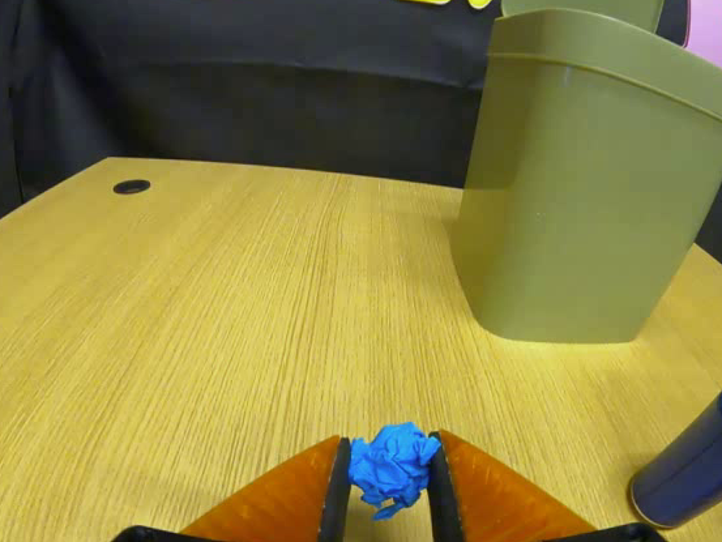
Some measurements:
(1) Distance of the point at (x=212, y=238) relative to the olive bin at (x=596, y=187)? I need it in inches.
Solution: I'd say 12.8 in.
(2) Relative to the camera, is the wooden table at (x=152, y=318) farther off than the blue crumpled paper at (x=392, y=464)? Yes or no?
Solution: Yes
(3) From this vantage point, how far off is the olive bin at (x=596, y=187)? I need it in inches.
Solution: Estimated at 8.8 in.
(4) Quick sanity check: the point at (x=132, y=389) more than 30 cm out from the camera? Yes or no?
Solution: No
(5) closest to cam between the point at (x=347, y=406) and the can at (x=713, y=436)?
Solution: The can at (x=713, y=436) sits closer.
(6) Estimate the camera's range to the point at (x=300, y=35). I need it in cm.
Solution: Looks like 54.2 cm.
